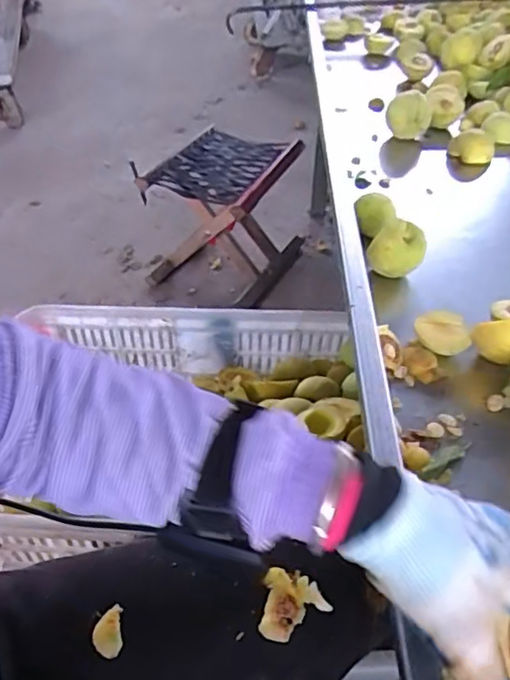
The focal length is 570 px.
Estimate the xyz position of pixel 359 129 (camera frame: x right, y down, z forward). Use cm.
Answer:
(14.9, -29.5, 90.0)

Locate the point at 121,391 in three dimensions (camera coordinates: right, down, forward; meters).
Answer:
(-0.068, 0.027, 0.285)

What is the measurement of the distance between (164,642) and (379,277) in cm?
42.4

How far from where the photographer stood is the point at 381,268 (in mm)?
608

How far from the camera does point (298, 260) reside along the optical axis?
1.324 metres

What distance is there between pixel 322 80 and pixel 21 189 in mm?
989

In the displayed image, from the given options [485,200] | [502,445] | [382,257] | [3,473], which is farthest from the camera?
[485,200]

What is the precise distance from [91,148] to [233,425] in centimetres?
165.4

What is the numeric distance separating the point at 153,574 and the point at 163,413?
158 millimetres

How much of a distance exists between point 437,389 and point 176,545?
10.60 inches

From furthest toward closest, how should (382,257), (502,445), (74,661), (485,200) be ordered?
1. (485,200)
2. (382,257)
3. (502,445)
4. (74,661)

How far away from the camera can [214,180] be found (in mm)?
1139

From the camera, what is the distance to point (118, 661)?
0.345 meters

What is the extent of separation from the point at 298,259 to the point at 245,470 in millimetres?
1080

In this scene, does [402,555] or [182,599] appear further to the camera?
[182,599]

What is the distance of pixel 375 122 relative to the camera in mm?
906

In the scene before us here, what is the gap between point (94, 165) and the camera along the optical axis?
1.699 meters

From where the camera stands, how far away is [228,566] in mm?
377

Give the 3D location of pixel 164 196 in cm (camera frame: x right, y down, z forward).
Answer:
(-23.0, -34.4, 149.7)

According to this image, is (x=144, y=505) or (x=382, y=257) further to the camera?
(x=382, y=257)

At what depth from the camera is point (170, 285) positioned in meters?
1.282

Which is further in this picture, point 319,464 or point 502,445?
point 502,445

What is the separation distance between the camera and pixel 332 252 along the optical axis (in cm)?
131.1
